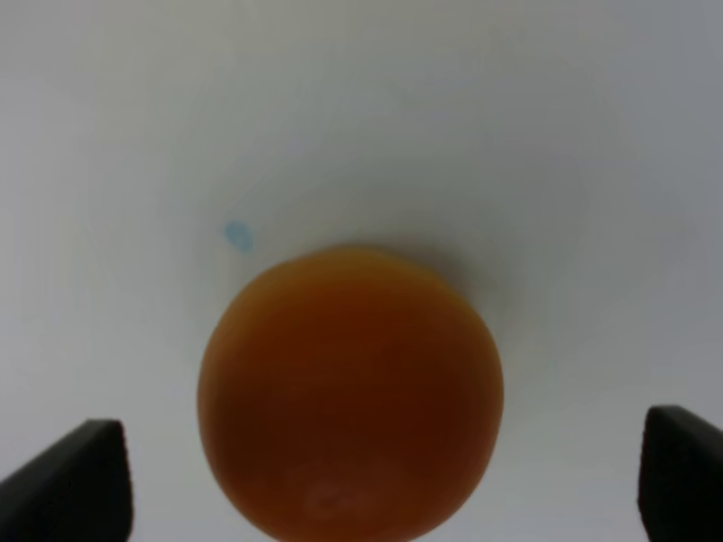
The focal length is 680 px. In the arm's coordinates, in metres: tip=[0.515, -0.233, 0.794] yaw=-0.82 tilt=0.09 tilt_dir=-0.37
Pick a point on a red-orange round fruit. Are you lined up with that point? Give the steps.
Red-orange round fruit: at (349, 390)
Where the gripper would land: (383, 431)
Error right in the image ≈ -0.006 m
Error up in the image ≈ 0.007 m
Image right, in the arm's axes = (cos(yaw), sin(yaw)) = (cos(-0.82), sin(-0.82)) = (0.682, -0.731)
Image up, in the arm's axes = (-sin(yaw), cos(yaw)) = (0.731, 0.682)
Move = error right × image right + error up × image up = -0.006 × (0.682, -0.731) + 0.007 × (0.731, 0.682) = (0.001, 0.009) m
Goal = tip + move = (0.515, -0.233) + (0.001, 0.009) = (0.516, -0.224) m
Length of the move = √(0.001² + 0.009²) = 0.009 m
Lined up (within 0.02 m)? 0.009 < 0.02, so yes
